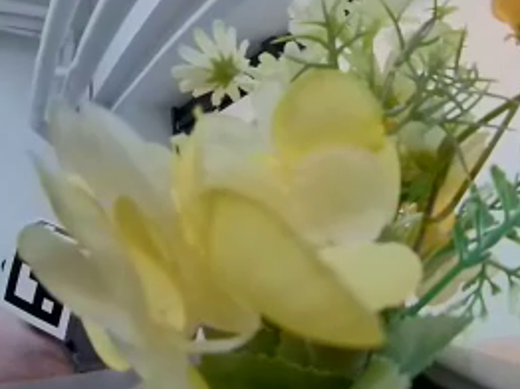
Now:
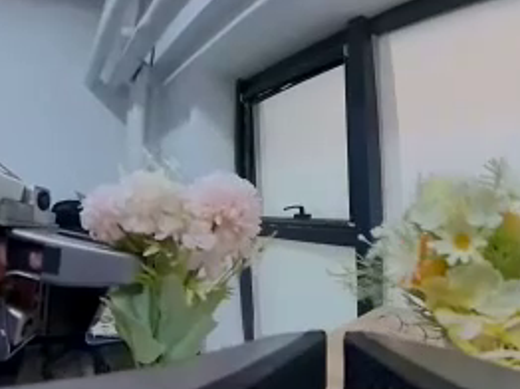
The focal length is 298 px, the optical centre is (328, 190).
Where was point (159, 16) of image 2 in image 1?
[88, 56]
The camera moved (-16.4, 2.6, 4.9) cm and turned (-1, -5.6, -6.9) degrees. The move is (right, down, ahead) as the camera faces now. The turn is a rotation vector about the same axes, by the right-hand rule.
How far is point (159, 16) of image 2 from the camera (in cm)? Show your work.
In image 1: (88, 56)
Lens distortion: too large to triangulate
Depth by eye ≈ 126.5 cm
